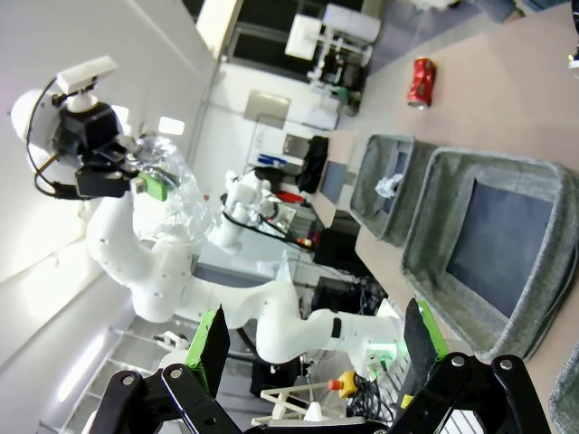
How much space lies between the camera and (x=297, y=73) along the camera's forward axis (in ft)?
16.66

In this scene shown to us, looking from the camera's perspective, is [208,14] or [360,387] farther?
[208,14]

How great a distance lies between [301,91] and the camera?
16.896 ft

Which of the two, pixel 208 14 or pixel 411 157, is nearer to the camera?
pixel 411 157

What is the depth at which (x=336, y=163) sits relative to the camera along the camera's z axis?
1.98m

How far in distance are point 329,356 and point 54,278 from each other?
2407 mm

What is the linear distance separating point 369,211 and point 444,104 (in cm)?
35.7

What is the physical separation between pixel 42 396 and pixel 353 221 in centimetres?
271.9

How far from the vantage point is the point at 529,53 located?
1.191 ft

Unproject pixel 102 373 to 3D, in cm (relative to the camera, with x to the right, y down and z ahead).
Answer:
(-188.6, 151.9, 280.4)

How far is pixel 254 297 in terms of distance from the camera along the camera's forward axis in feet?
2.84

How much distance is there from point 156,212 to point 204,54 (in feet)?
16.21

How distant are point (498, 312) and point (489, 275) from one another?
0.06 m

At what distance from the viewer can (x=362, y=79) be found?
435.1 cm

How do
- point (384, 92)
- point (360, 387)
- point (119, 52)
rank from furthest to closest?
point (384, 92) → point (119, 52) → point (360, 387)

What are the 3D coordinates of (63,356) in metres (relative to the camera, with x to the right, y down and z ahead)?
(-1.929, 1.133, 2.256)

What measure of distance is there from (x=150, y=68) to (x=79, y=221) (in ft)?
5.65

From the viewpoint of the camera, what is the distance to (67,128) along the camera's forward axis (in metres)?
0.33

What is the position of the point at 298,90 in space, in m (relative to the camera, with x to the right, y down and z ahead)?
(0.199, -2.209, 5.152)

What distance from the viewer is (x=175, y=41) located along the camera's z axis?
10.851 feet

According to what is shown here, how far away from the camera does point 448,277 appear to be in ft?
1.65

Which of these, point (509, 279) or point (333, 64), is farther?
point (333, 64)

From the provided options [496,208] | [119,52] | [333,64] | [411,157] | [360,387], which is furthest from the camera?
[333,64]
